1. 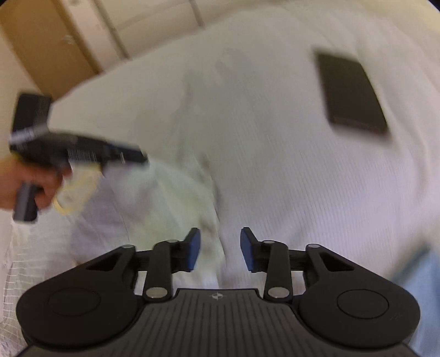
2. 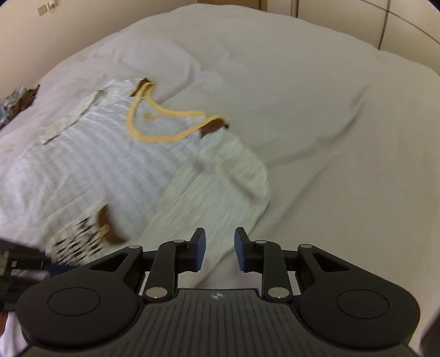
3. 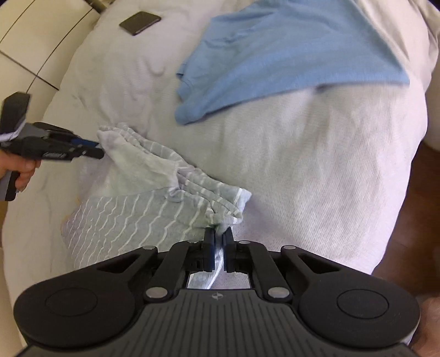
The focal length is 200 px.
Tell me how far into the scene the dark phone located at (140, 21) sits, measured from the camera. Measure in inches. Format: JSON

{"estimate_in": 14.8}

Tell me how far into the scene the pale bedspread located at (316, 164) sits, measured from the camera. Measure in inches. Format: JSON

{"estimate_in": 7.2}

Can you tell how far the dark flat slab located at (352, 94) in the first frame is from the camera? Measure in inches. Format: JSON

{"estimate_in": 8.4}

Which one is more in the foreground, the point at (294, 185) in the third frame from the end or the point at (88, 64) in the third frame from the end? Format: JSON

{"estimate": "point at (294, 185) in the third frame from the end"}

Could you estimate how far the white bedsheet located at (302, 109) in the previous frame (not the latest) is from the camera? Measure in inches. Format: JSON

{"estimate_in": 10.8}

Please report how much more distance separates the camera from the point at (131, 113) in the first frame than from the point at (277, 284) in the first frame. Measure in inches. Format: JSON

{"estimate_in": 15.5}

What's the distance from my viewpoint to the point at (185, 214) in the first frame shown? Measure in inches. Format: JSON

{"estimate_in": 10.0}

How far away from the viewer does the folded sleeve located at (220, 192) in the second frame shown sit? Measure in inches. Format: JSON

{"estimate_in": 8.8}

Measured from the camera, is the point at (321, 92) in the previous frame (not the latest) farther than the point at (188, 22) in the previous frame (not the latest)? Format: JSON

{"estimate": false}

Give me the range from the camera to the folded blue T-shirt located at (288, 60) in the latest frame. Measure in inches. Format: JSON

{"estimate_in": 8.4}

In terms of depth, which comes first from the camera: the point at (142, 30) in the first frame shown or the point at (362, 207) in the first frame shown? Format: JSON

{"estimate": "point at (362, 207) in the first frame shown"}

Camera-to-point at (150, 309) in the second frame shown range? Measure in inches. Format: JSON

{"estimate_in": 1.9}

